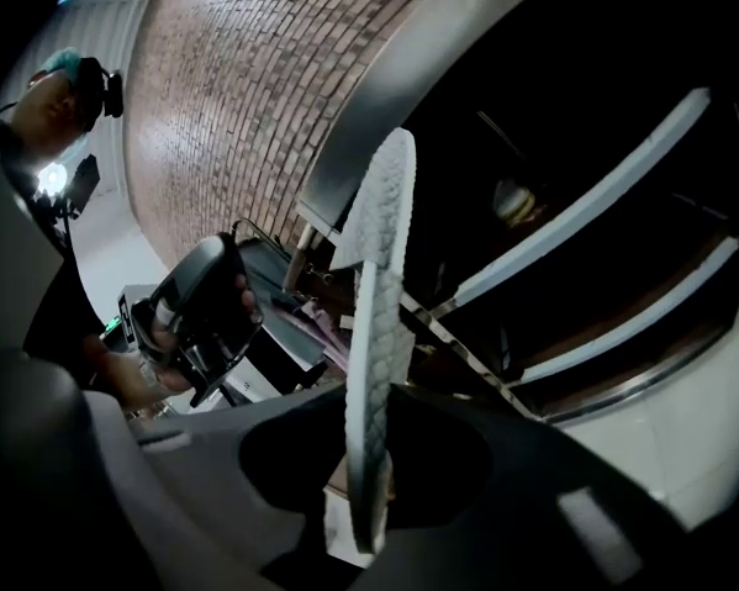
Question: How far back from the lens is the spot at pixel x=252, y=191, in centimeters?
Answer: Around 84.8cm.

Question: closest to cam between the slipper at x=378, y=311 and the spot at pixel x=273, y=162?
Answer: Closer: the slipper at x=378, y=311

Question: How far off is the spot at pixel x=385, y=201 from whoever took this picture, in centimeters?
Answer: The spot at pixel x=385, y=201 sits about 10.4cm away.

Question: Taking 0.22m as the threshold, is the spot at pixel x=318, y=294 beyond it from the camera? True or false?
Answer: True

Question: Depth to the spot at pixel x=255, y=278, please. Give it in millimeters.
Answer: Roughly 656mm.

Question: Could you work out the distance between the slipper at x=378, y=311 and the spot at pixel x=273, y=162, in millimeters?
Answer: I'd say 1006mm.

